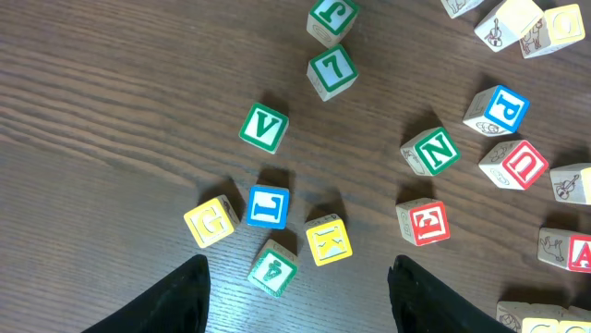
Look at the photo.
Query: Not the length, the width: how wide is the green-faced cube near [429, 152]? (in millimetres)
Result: 39 millimeters.
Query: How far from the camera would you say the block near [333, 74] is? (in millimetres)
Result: 236 millimeters.
